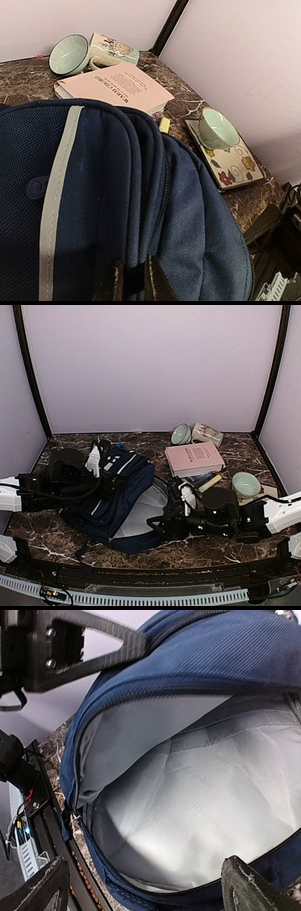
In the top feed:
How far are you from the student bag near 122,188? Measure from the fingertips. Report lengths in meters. 0.038 metres.
